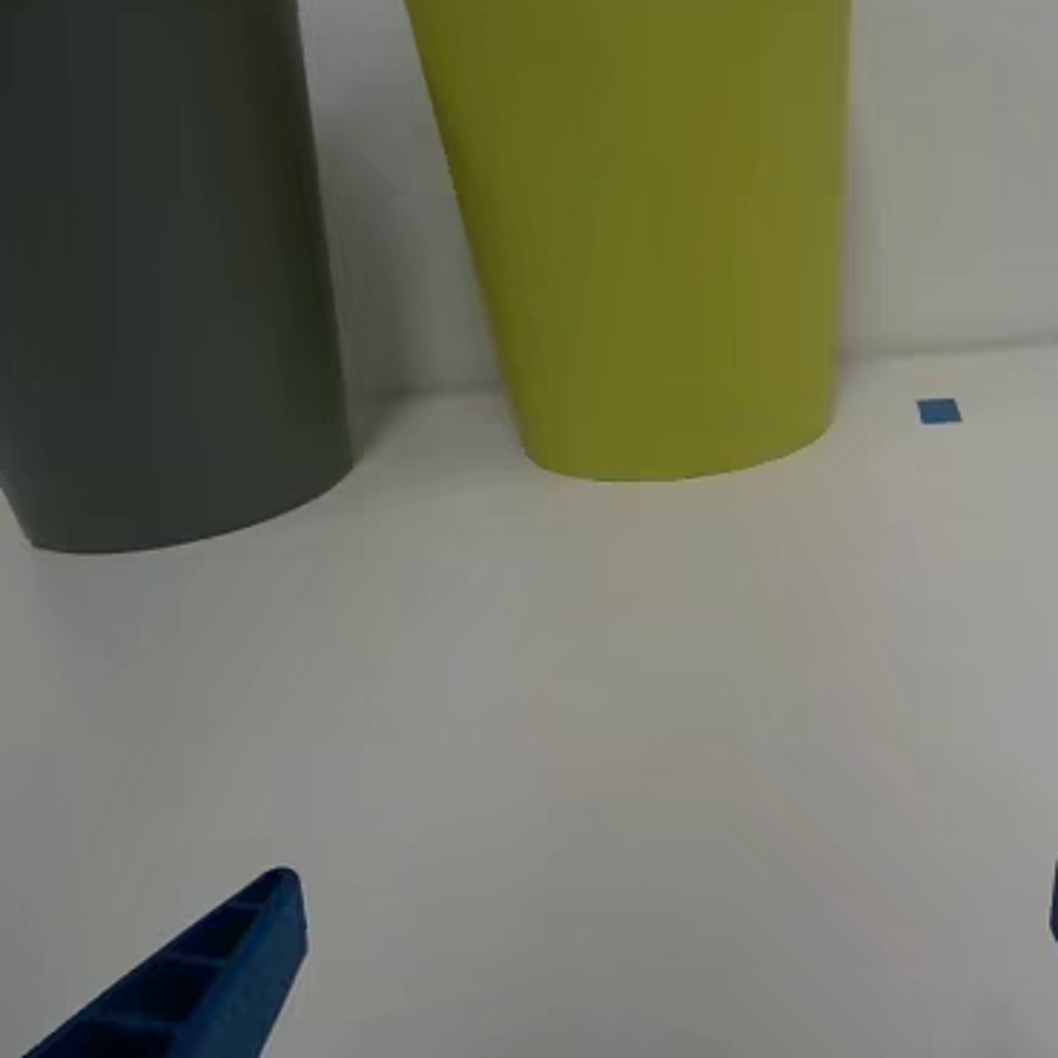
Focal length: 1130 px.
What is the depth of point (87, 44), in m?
0.403
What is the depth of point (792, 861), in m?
0.266
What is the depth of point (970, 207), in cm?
61.2
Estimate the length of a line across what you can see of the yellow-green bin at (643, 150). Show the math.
Actual span ≈ 16.7 cm
Opposite edges: (463, 209), (844, 158)
Span in pixels = sqrt((844 - 463)^2 + (209 - 158)^2) = 384 px
